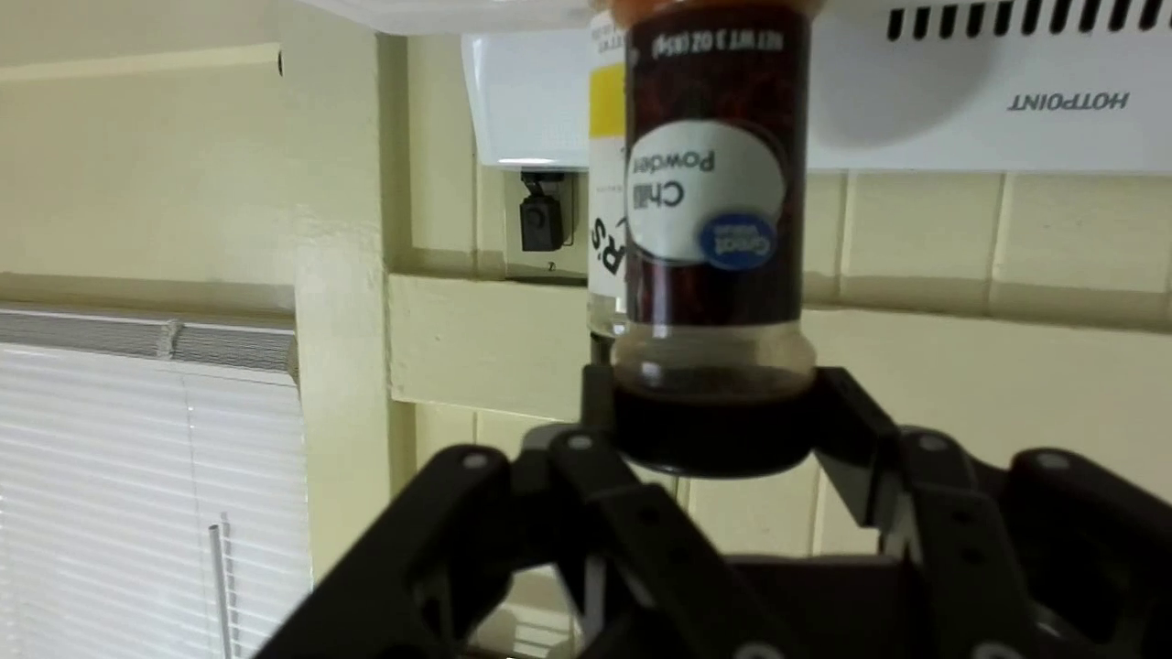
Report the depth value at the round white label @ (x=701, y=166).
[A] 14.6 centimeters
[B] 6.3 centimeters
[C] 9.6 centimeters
[A]
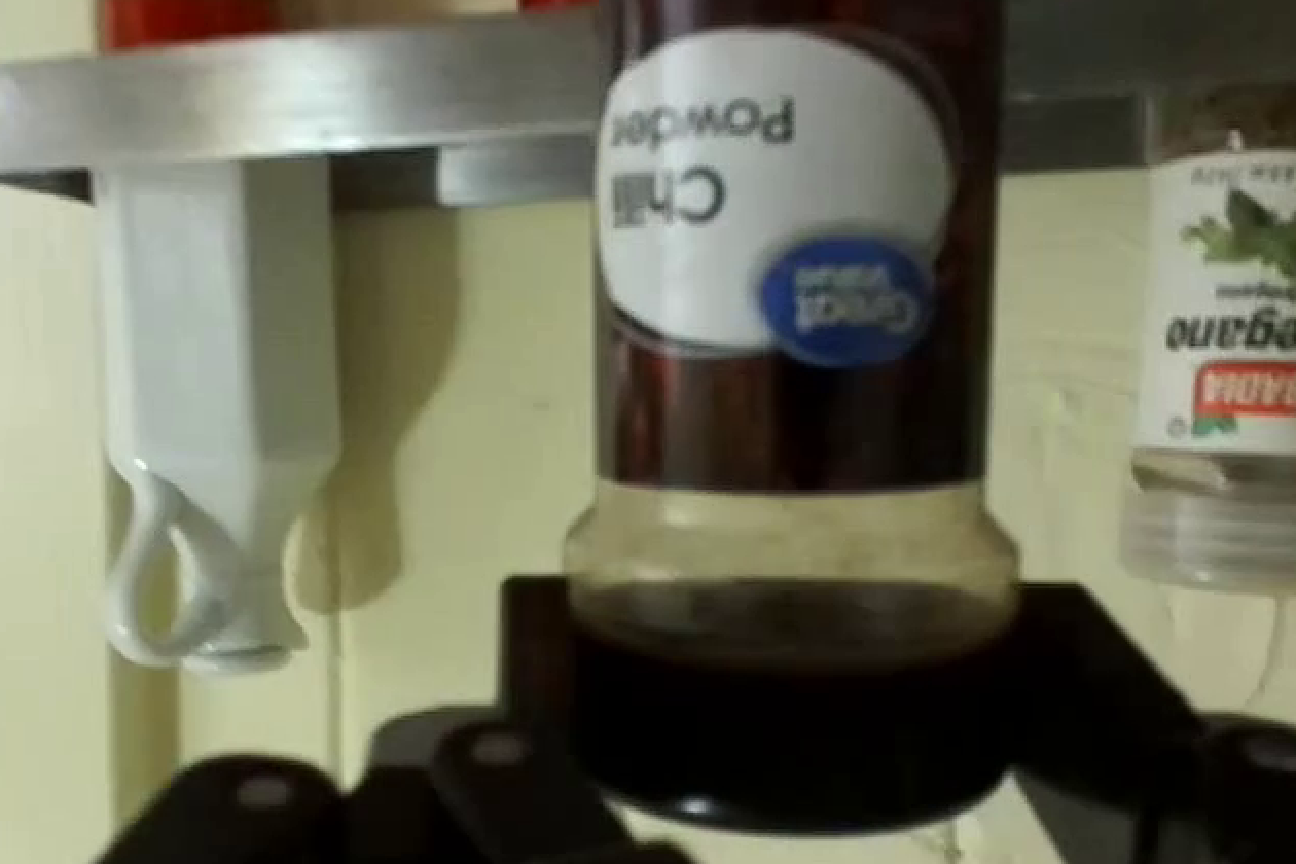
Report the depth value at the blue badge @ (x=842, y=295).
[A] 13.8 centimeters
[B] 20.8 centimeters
[A]
